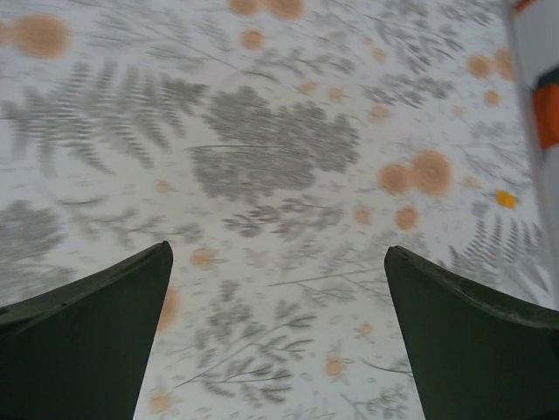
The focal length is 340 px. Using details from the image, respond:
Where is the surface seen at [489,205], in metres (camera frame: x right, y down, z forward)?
(0.211, -0.003, 0.345)

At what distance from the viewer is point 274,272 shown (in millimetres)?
288

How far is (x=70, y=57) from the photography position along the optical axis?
0.925 ft

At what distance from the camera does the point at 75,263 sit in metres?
0.257

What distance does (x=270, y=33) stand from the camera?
32.5 centimetres

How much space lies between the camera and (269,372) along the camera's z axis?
27.4cm

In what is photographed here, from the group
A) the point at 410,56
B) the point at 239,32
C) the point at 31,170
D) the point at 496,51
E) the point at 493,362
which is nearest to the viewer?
the point at 493,362

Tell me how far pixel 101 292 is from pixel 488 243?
0.353 meters

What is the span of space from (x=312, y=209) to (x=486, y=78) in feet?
0.827

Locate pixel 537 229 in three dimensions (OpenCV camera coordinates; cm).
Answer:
(26.6, 2.2, 35.3)

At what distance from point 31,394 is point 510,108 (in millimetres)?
452

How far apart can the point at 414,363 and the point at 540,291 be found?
1.022 ft

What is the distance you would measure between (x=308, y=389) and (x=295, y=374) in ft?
0.055

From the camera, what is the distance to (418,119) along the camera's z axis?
344mm

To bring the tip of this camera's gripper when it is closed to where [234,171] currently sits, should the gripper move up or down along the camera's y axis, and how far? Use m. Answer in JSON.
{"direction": "up", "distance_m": 0.050}

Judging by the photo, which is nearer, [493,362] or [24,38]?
[493,362]

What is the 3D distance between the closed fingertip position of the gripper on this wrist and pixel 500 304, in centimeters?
8.7

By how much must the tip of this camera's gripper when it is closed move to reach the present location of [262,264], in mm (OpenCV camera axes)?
(-14, 28, 138)

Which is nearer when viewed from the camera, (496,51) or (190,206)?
(190,206)

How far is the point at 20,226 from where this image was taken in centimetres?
25.4

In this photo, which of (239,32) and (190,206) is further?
(239,32)

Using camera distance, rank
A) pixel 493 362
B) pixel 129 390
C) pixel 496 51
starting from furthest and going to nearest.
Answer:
pixel 496 51
pixel 129 390
pixel 493 362

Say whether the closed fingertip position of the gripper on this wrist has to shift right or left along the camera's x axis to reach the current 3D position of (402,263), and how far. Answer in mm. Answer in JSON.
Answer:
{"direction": "right", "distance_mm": 47}

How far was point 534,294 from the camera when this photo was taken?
0.339 meters

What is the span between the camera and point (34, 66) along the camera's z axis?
27.5cm

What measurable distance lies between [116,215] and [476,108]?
36.7 centimetres

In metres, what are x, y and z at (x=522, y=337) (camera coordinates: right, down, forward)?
(0.046, 0.024, 0.064)
